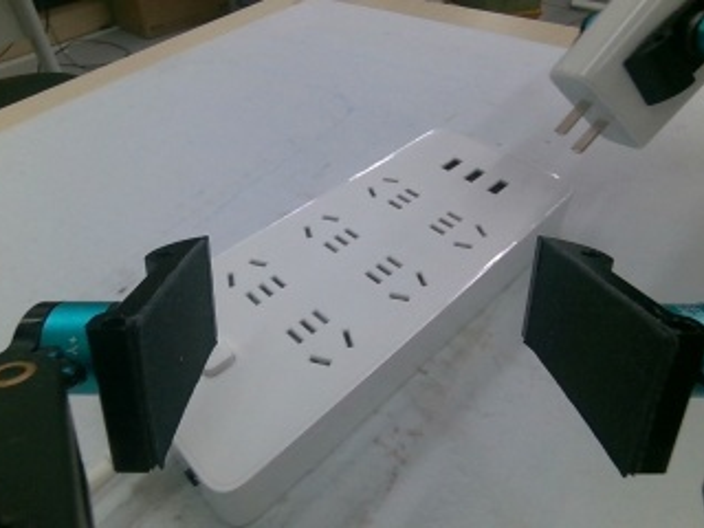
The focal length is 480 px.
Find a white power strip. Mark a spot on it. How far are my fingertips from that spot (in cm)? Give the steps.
Where the fingertips would meet: pixel (368, 295), depth ≈ 11.4 cm
White power strip: pixel (353, 287), depth ≈ 19.2 cm
Ahead = object depth - fingertip depth = 19.2 - 11.4 = 7.8 cm
Right of the fingertips ≈ 0.0 cm
Down from the fingertips ≈ 0.2 cm
Distance = √(ahead² + right² + down²) = √(7.8² + 0.0² + 0.2²) = 7.8 cm
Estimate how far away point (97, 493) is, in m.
0.164
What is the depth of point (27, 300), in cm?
23.1
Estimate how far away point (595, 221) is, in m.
0.262
